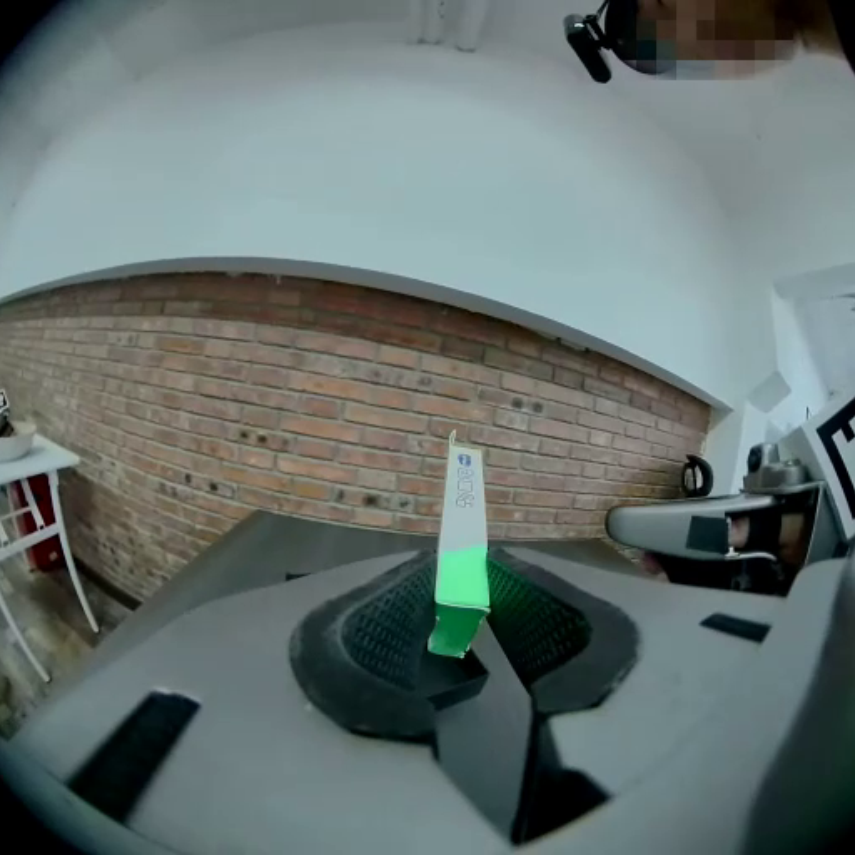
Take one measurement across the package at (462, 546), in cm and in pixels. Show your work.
True span: about 2.4 cm
Edges: (437, 544), (487, 549)
Apparent span = sqrt((487 - 437)^2 + (549 - 544)^2) = 50 px
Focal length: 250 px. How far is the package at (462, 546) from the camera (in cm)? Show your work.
Depth = focal length * true span / apparent span = 250 * 2.4 / 50 = 12.0 cm
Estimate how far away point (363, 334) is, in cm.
65.1
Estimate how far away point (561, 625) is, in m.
0.061
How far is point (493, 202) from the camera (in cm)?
55.6
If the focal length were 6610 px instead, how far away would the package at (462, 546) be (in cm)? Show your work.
Depth = focal length * true span / apparent span = 6610 * 2.4 / 50 = 317.3 cm
